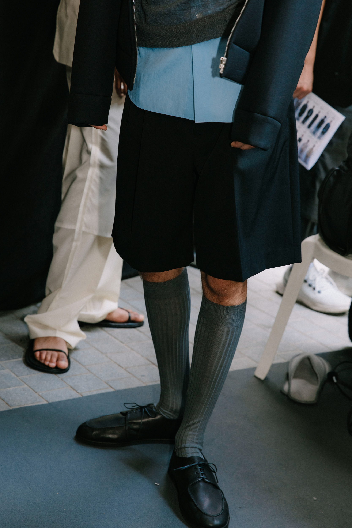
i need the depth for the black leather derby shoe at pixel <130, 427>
205.4 cm
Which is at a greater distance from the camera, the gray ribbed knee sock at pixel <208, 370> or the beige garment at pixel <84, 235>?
The beige garment
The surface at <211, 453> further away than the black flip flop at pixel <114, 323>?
No
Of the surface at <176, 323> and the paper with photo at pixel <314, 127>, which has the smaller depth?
The surface at <176, 323>
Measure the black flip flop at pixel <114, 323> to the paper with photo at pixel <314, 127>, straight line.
96.8 cm
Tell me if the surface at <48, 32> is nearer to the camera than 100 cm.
No
